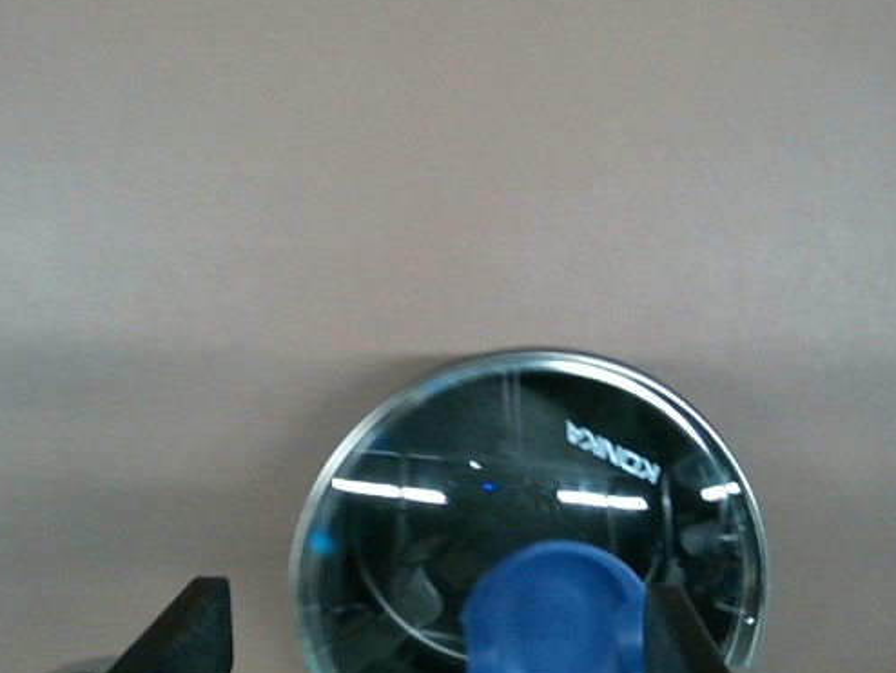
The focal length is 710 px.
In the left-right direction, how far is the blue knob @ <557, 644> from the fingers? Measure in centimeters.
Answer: To line the gripper up with the blue knob @ <557, 644>, it needs to move 3.2 centimeters right.
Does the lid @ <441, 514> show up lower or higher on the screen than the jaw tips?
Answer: In the image, the lid @ <441, 514> appears higher than the jaw tips.
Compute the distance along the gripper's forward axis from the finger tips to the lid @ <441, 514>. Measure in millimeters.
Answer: Looking down the gripper's axis, the fingertips are behind the lid @ <441, 514> by 109 millimeters.
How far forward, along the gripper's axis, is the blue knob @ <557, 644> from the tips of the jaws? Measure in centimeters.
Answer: The blue knob @ <557, 644> lies ahead of the gripper tips, along the gripper axis, by 4.1 centimeters.
